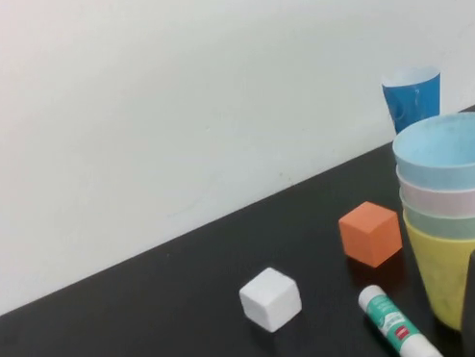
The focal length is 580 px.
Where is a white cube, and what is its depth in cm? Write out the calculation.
Position in the image: (270, 296)
Edges: (248, 318), (293, 280)
Size in the image = sqrt((293 - 248)^2 + (318 - 280)^2) = 59 px
Actual size ≈ 4.9 cm
Distance = focal length * actual size / size in the image = 580 * 4.9 / 59 = 48.2 cm
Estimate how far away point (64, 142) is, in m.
0.546
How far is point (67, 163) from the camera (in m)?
0.552
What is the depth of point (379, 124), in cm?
72.8
